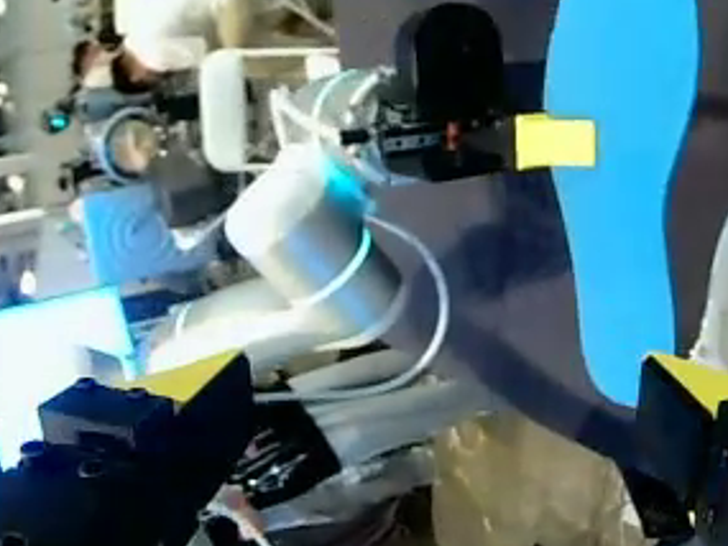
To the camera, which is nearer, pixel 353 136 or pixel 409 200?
pixel 353 136

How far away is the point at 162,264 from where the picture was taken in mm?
3135

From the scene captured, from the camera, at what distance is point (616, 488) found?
1.627 m

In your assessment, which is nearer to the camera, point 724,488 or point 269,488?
point 724,488

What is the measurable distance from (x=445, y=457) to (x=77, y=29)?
6.542 meters

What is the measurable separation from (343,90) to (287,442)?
1300mm

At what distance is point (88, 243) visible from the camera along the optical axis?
114.43 inches

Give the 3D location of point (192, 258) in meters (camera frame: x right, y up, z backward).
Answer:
(-1.076, 0.056, -3.275)

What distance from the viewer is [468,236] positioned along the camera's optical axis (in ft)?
2.456

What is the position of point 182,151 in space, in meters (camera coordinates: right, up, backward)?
(-0.970, 0.598, -2.681)

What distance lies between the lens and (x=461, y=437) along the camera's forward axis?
2.332m

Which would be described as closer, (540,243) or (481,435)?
(540,243)

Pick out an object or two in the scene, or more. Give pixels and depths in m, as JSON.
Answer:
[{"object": "insole", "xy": [616, 139], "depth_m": 0.222}]

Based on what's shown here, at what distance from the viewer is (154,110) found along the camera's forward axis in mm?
3055

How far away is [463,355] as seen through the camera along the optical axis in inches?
33.23

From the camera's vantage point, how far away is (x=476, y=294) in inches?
30.49

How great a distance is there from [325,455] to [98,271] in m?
2.131

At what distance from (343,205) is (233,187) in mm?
2289
